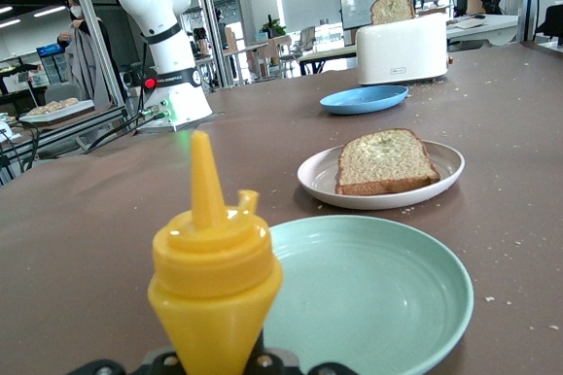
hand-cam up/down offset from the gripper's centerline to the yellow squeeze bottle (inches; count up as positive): 1.7
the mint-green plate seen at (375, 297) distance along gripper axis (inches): 4.6
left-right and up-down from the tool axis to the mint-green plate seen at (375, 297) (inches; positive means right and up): [4.1, -1.2]
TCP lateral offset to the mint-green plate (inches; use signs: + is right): 4.1
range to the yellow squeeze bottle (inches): 4.2
